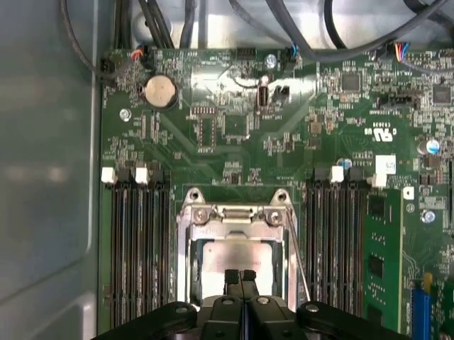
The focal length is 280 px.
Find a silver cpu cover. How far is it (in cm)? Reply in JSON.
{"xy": [221, 236], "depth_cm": 17.3}
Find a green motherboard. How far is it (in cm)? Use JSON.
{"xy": [242, 124], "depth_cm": 18.2}
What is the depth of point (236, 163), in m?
0.181
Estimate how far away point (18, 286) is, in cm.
11.8
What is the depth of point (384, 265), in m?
0.153
